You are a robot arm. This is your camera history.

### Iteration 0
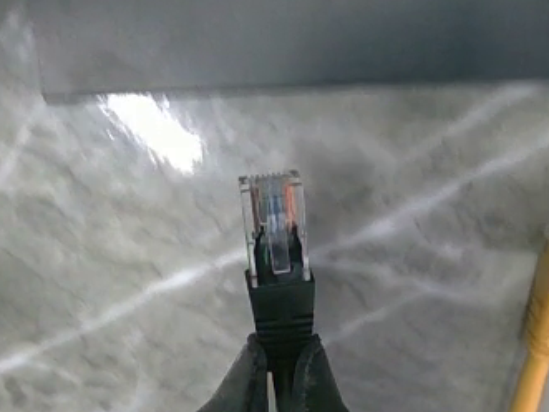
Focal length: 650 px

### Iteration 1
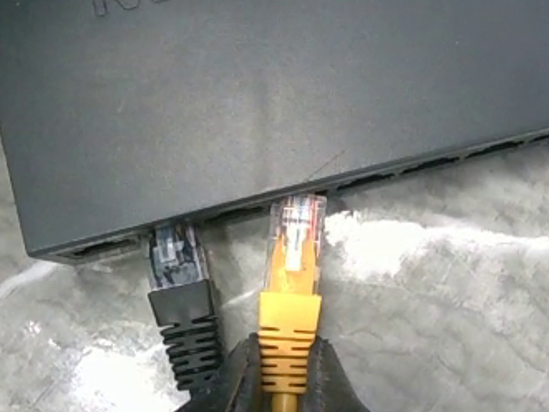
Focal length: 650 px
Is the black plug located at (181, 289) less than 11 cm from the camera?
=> no
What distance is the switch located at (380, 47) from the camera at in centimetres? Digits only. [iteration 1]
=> 13.4
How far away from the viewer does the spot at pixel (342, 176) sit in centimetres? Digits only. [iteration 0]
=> 14.9
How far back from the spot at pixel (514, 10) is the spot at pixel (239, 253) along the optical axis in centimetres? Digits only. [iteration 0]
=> 4.3
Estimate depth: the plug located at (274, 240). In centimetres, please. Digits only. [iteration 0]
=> 12.5
